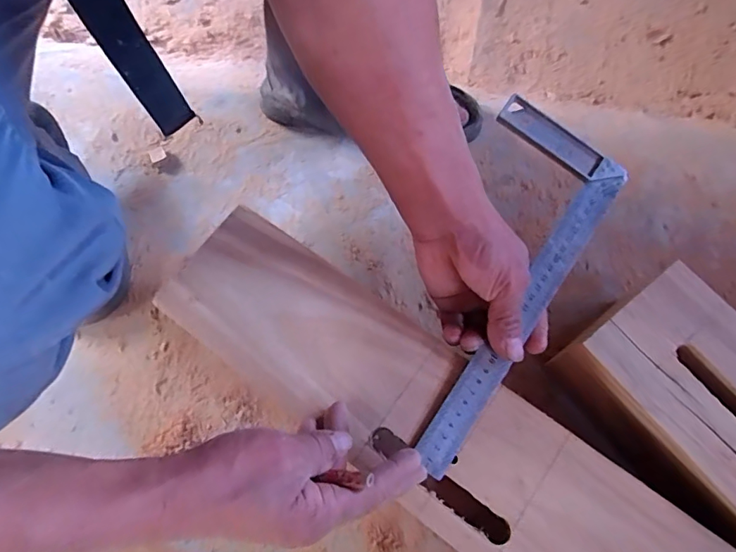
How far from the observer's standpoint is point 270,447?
0.907ft

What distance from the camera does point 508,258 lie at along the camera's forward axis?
342mm

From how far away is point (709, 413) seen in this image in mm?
356

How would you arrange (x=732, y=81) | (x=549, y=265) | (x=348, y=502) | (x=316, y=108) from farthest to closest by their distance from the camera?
1. (x=732, y=81)
2. (x=316, y=108)
3. (x=549, y=265)
4. (x=348, y=502)

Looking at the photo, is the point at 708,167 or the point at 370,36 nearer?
the point at 370,36

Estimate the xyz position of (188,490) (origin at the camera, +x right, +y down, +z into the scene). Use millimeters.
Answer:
(-96, 116, 259)

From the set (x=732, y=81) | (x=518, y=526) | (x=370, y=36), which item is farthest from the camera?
(x=732, y=81)

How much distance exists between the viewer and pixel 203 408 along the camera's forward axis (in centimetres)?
50.0

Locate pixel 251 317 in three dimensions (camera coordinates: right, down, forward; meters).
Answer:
(-0.099, 0.035, 0.406)

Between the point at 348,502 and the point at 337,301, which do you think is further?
the point at 337,301

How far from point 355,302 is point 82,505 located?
0.746 feet

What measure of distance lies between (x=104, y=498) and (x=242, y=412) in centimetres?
24.9

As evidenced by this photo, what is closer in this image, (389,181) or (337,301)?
(389,181)

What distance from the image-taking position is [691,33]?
2.628 feet

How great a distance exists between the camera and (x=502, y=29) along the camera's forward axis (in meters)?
0.788

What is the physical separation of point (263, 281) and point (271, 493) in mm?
193

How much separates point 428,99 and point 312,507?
25.6 cm

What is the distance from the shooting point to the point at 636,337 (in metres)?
0.381

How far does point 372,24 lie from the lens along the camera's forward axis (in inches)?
10.10

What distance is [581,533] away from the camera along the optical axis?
335 millimetres

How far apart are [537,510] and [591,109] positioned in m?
0.594

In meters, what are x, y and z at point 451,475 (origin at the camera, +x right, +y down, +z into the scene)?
(0.063, 0.150, 0.355)

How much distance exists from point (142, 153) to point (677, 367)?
0.626m
